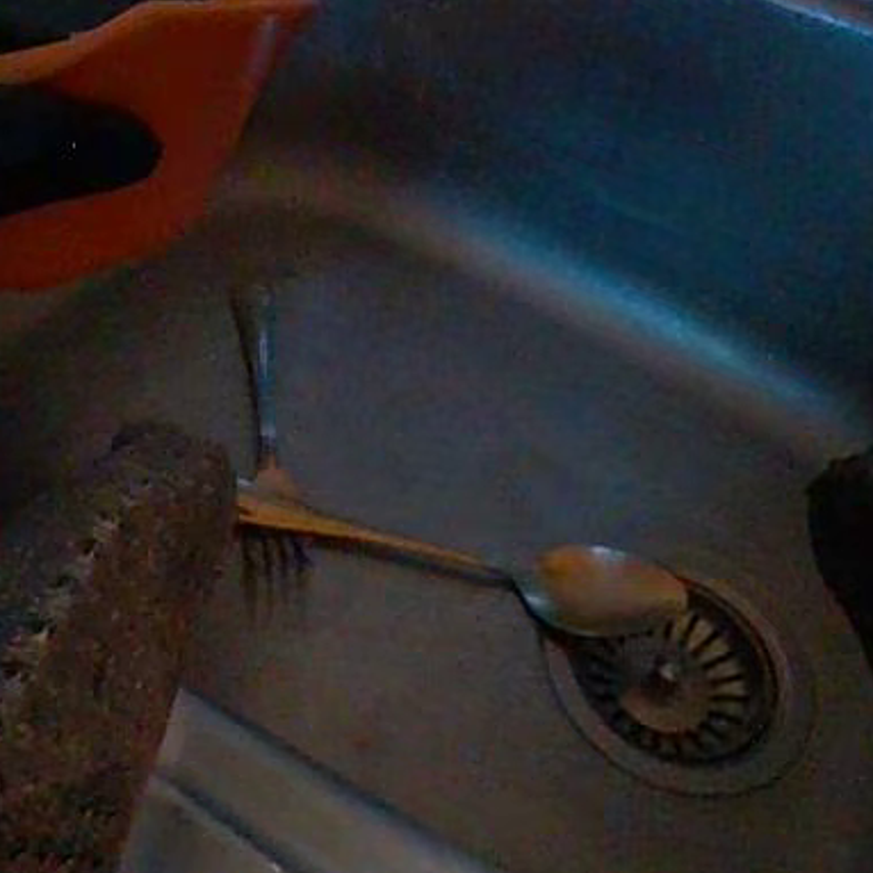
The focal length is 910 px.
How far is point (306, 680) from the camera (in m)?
0.329
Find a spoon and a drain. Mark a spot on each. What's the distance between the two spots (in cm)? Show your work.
Spoon: at (582, 589), depth ~ 35.9 cm
Drain: at (698, 703), depth ~ 34.4 cm
Gap in the image plane ~ 5.8 cm
Depth gap = 35.9 - 34.4 = 1.5 cm
Straight-line distance = sqrt(gap in the image plane**2 + depth gap**2) = sqrt(5.8**2 + 1.5**2) = 6.0 cm
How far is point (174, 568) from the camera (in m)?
0.085
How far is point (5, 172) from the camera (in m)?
0.192
